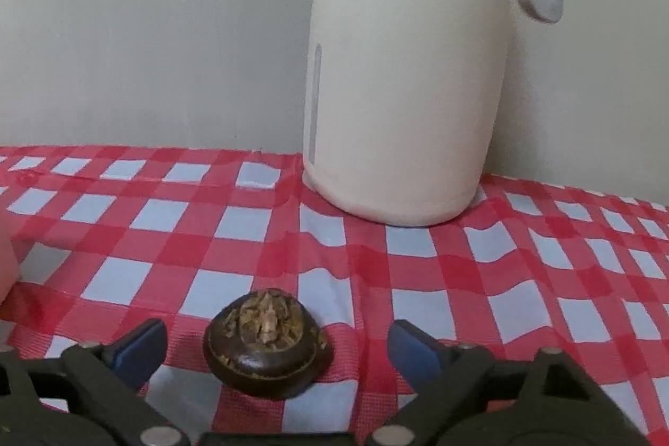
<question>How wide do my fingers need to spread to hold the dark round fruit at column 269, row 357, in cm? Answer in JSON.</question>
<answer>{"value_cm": 4.1}</answer>
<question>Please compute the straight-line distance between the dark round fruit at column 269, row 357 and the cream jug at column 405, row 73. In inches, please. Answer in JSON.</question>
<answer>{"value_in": 5.9}</answer>
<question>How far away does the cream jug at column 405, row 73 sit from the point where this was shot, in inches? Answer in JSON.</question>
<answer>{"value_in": 7.1}</answer>
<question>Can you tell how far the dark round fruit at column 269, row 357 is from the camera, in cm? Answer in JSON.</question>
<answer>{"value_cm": 13.0}</answer>
